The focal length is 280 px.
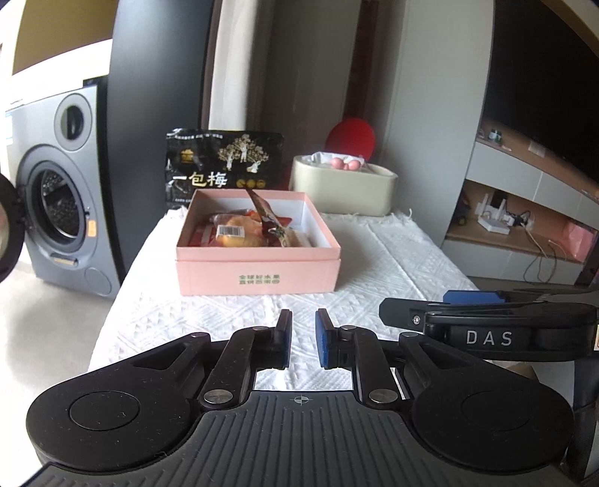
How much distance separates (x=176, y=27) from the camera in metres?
0.491

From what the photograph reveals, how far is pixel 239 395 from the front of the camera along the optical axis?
0.201 ft

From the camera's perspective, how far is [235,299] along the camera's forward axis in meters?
0.334

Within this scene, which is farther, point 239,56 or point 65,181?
point 65,181

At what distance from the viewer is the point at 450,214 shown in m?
1.249

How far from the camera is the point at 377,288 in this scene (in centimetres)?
39.0

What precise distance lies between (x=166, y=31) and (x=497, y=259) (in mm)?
1882

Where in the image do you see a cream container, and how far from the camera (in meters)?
(343, 187), 0.576 meters

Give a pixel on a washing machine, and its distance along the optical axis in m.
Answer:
(62, 187), 0.745 m

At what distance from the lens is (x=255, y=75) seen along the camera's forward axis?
0.609m

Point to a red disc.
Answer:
(350, 137)

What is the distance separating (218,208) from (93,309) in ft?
2.899

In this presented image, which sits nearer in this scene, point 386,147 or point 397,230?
point 397,230

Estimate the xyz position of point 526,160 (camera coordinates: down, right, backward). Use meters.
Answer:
(-0.498, 1.290, -1.149)

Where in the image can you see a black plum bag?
(225, 163)

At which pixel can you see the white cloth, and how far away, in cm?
(393, 259), 47.1 cm

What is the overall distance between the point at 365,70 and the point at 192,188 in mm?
1143

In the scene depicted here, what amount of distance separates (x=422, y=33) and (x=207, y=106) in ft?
3.181

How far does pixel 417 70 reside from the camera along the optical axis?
3.054 ft

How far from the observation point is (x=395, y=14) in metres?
0.885

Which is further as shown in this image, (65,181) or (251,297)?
(65,181)

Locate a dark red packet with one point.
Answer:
[268, 217]

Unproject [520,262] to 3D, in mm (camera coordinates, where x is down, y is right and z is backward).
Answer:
(99, 1422, -1396)
